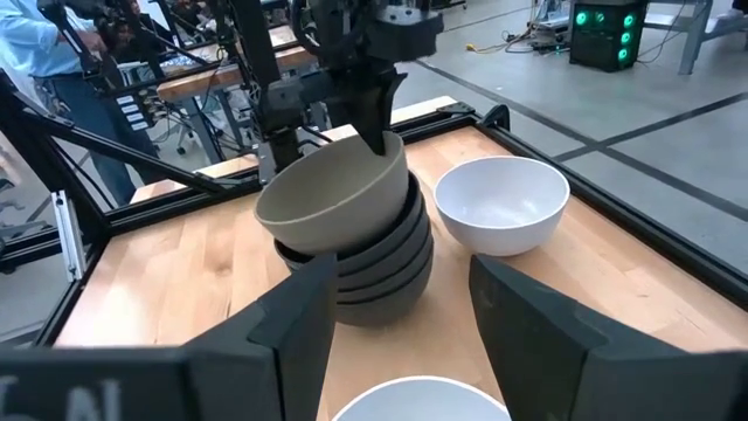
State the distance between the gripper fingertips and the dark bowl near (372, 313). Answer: 251 millimetres
